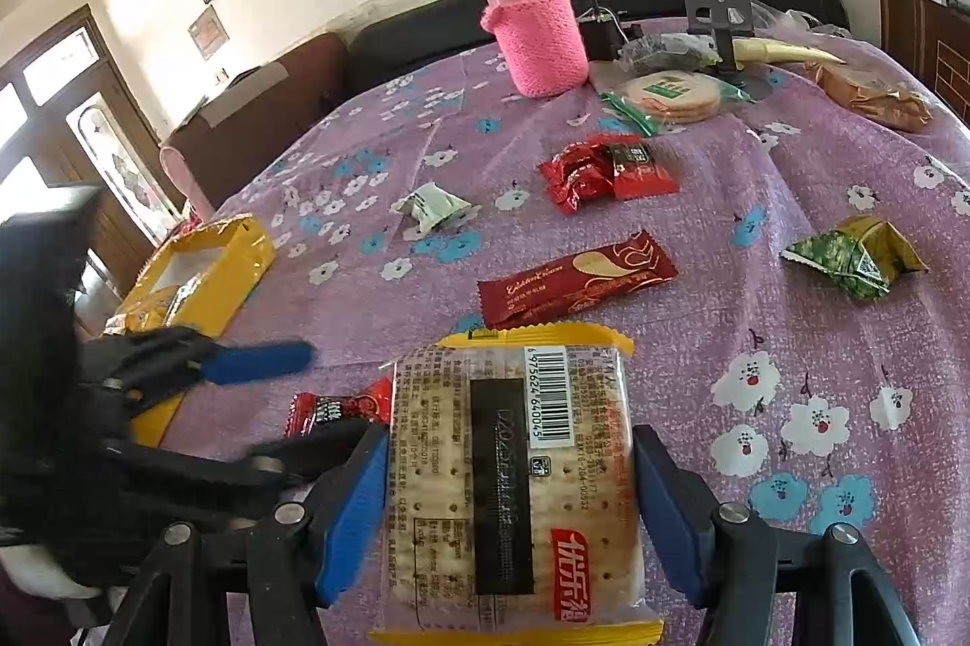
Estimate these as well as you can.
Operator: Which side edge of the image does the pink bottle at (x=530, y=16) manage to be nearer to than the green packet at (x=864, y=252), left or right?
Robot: left
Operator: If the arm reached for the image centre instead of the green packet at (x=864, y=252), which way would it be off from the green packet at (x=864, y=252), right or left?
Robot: left
